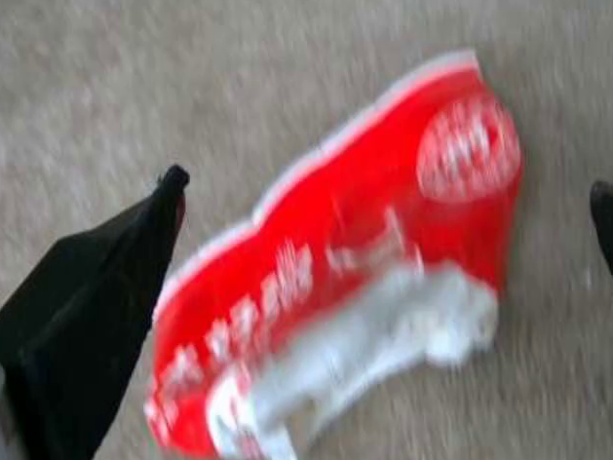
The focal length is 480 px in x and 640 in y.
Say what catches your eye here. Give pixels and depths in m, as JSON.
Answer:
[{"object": "red-and-white packet", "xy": [343, 292], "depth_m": 0.162}]

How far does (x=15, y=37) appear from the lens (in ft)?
1.016

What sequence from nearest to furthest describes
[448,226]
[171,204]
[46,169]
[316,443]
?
[171,204]
[448,226]
[316,443]
[46,169]

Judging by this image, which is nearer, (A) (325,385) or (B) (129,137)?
(A) (325,385)

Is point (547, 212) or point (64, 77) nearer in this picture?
point (547, 212)

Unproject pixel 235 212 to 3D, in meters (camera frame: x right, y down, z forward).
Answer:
(-0.032, -0.006, 0.222)

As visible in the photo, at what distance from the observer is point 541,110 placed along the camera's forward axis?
0.183 m

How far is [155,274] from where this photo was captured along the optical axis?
0.360 ft

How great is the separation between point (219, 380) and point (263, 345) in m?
0.018

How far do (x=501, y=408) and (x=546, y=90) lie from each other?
97 mm

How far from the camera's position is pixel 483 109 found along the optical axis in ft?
0.523

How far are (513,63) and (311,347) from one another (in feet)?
0.401

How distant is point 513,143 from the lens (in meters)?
0.151

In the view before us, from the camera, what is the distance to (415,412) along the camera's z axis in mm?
174

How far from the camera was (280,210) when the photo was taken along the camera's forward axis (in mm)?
186

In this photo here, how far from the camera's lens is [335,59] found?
223 millimetres

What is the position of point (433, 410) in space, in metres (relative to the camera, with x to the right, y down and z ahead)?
(0.047, 0.050, 0.172)

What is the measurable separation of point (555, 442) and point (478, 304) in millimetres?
47
